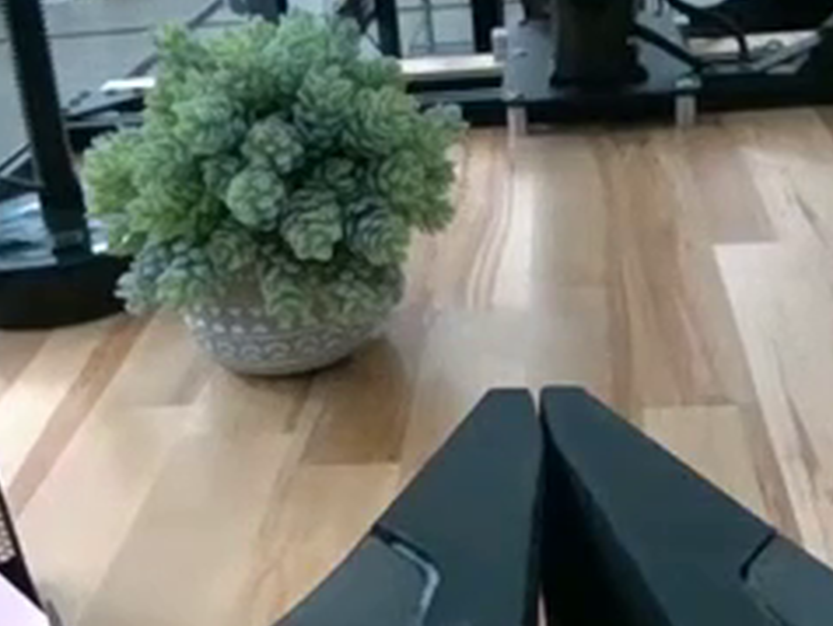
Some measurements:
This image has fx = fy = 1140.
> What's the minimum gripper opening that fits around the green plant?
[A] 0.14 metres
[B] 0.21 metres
A
